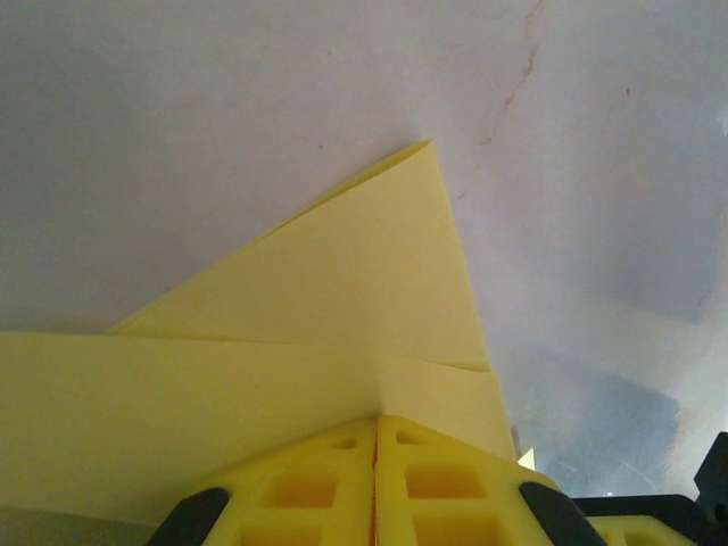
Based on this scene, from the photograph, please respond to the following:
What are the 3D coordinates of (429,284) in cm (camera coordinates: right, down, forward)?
(1.3, 0.3, 9.3)

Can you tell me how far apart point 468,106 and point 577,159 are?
0.043 meters

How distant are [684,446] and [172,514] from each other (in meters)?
0.284

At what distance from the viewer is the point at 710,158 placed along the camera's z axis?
16.3 cm

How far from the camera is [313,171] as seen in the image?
0.071 meters

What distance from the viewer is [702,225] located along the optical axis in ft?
0.577

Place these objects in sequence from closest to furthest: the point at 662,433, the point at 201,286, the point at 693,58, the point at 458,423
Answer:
the point at 201,286
the point at 458,423
the point at 693,58
the point at 662,433

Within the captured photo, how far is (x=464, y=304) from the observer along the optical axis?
3.98 inches

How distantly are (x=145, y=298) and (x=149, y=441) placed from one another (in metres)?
0.021

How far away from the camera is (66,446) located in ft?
0.189

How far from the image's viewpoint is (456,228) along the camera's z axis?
0.305 ft

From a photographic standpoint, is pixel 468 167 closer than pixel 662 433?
Yes

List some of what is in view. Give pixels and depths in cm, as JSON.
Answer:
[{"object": "paper plane", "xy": [342, 286], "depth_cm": 7.9}]

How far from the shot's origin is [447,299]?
97mm

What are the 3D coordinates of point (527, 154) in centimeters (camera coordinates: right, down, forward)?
(3.7, -2.7, 10.1)

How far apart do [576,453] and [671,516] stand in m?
0.039

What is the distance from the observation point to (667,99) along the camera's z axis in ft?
0.434

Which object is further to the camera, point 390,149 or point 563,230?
point 563,230
